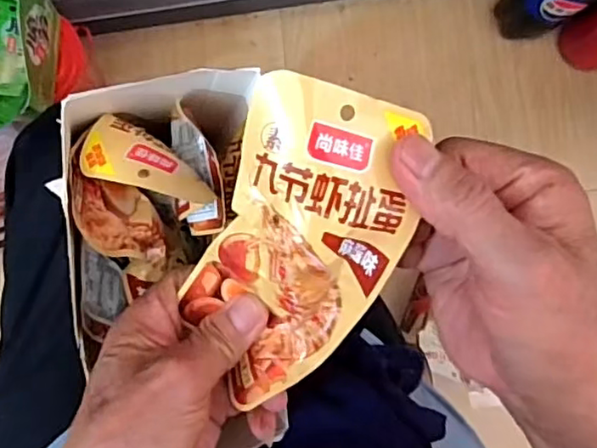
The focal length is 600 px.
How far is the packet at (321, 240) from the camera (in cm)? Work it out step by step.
Edge pixels: (358, 91), (242, 412)
Physical size ~ 13.9 cm
Size in the image = sqrt((358 - 242)**2 + (412 - 91)**2) = 341 px
Depth = focal length * physical size / size in the image = 600 * 13.9 / 341 = 24.5 cm
